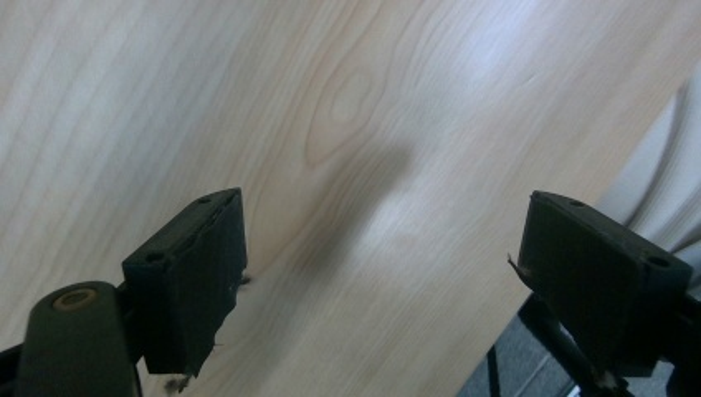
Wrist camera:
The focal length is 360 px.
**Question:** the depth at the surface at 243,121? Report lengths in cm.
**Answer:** 14.4 cm from the camera.

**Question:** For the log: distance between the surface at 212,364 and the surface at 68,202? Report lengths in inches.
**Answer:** Close to 3.6 in.

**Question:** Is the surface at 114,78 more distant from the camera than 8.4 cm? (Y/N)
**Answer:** Y

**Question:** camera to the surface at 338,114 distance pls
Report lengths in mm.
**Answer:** Roughly 147 mm from the viewpoint.

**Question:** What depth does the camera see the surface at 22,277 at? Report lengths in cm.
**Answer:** Depth: 14.7 cm.

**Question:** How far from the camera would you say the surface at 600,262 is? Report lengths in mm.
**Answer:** Close to 71 mm.

